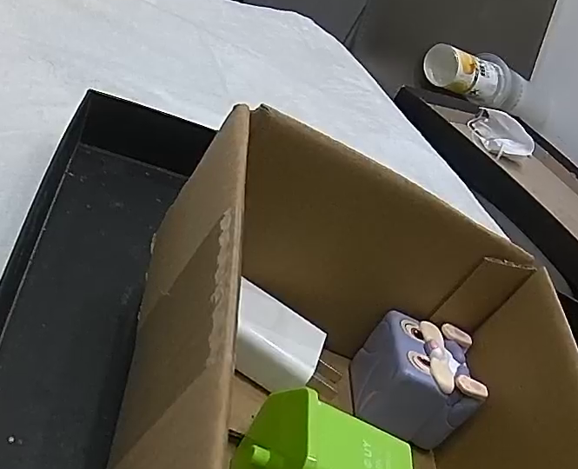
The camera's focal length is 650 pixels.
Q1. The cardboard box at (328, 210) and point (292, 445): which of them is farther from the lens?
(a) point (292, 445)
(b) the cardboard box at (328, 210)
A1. (b) the cardboard box at (328, 210)

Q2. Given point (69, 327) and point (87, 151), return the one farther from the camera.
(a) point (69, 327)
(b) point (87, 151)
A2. (b) point (87, 151)

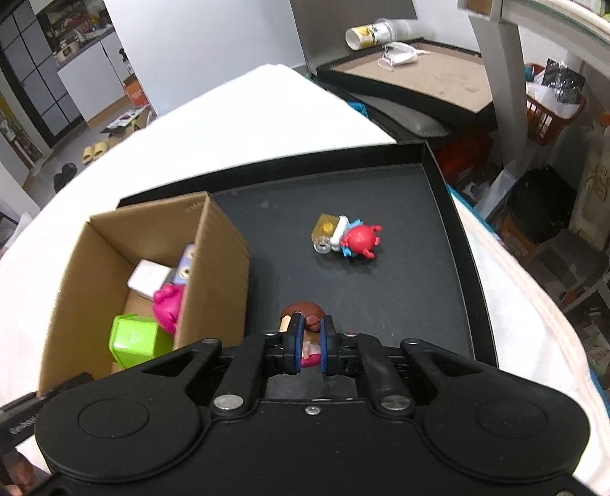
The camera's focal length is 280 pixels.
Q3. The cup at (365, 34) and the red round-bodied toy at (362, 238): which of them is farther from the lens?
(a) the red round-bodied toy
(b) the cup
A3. (b) the cup

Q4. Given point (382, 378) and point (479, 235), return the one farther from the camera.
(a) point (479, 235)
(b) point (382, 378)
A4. (a) point (479, 235)

